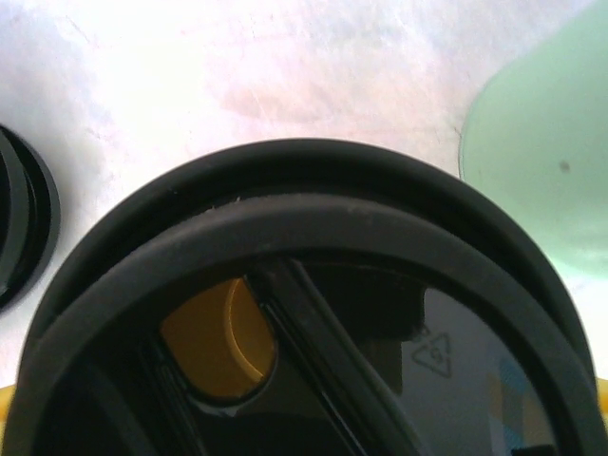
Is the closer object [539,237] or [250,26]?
[539,237]

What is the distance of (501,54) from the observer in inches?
6.64

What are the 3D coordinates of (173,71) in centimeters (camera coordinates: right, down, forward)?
(-5.6, -7.0, 16.5)

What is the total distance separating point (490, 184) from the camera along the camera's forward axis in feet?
0.49

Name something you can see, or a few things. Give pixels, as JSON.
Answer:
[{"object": "black lid", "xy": [304, 286]}]

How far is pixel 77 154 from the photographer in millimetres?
163

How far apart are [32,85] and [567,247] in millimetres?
223

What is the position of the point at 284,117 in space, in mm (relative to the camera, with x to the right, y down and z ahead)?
(-7, -50, 166)

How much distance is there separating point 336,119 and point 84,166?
0.373 feet

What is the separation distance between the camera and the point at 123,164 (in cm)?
16.4

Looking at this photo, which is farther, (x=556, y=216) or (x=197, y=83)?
(x=197, y=83)

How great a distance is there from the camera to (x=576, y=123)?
0.337 ft

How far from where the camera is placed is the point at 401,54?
6.59 inches

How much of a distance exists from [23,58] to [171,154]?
7.7 cm

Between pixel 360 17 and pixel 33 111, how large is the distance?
15.1 cm

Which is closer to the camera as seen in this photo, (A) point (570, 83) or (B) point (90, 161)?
(A) point (570, 83)

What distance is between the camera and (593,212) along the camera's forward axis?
104 millimetres

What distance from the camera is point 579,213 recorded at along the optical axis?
10.9 cm
